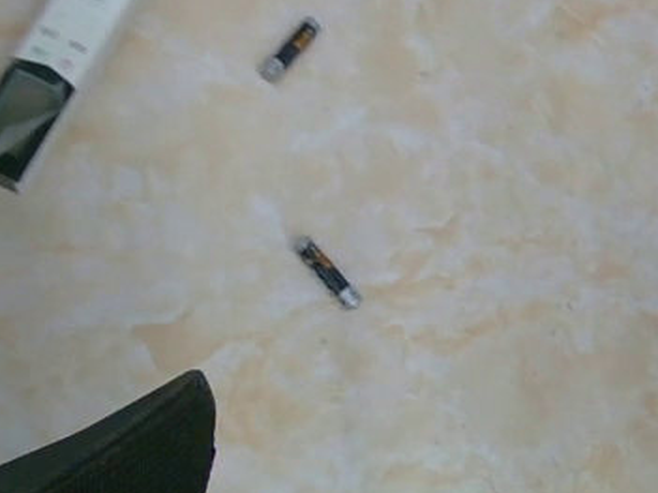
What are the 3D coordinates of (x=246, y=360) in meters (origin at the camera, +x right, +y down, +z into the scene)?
(-0.038, 0.055, 0.397)

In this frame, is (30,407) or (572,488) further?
(572,488)

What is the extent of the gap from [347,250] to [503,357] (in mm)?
101

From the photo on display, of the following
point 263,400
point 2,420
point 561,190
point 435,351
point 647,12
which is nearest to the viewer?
point 2,420

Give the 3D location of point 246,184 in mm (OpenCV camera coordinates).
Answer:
(-39, -31, 421)

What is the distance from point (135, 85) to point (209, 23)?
2.06 inches

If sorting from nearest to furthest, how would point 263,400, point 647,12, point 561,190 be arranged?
point 263,400 < point 561,190 < point 647,12

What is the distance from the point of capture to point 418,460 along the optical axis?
40.1cm

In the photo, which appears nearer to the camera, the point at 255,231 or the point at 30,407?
the point at 30,407

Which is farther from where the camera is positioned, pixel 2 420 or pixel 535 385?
pixel 535 385

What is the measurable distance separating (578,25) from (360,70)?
0.153m

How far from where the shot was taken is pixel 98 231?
0.398m

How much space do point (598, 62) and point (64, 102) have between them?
0.310 metres

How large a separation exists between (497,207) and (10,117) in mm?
244

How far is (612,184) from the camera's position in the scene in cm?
47.4

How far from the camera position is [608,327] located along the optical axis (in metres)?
0.446

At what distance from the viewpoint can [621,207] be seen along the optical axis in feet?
1.544

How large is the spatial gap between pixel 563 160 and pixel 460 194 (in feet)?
0.239

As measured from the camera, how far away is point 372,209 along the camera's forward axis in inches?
17.03

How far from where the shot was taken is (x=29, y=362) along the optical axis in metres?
0.376

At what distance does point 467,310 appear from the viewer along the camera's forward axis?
429 millimetres

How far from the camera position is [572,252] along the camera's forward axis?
45.4 cm

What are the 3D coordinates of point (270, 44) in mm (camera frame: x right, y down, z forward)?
(-29, -107, 445)
